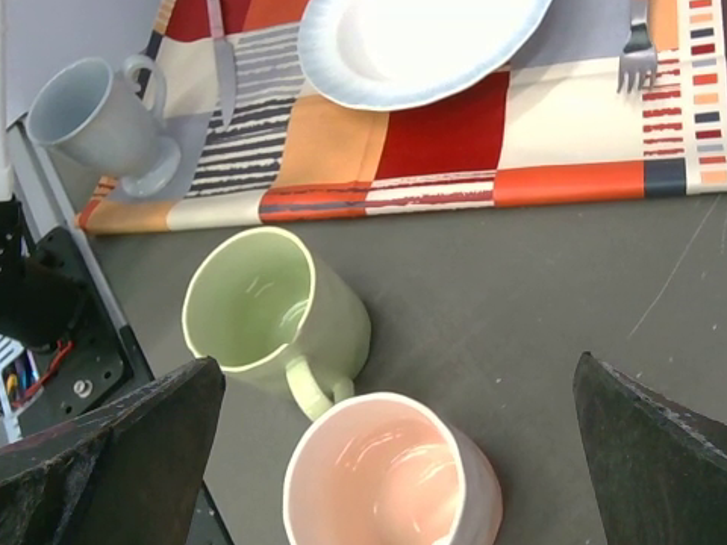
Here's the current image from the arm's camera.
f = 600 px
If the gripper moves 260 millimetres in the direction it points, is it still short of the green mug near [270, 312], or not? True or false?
False
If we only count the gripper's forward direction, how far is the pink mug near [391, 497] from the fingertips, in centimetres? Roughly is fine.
5 centimetres
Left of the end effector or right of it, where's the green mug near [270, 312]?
Left
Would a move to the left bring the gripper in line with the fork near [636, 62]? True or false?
False
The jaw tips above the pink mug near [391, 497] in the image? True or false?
True
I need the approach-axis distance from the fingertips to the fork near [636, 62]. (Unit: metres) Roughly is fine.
0.30 metres
